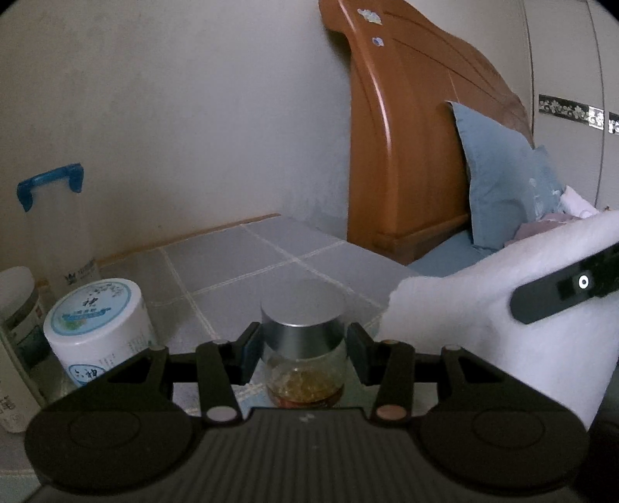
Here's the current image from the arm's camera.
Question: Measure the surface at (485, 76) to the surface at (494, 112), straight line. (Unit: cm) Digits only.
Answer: 15.6

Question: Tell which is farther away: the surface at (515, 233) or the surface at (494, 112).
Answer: surface at (494, 112)

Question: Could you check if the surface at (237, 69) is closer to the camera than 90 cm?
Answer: yes

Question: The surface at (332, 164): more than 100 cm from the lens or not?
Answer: no

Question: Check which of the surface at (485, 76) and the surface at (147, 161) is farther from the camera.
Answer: surface at (485, 76)

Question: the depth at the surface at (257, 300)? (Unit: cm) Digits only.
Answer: 29.5

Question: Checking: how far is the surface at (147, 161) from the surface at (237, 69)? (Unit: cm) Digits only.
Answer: 21.6

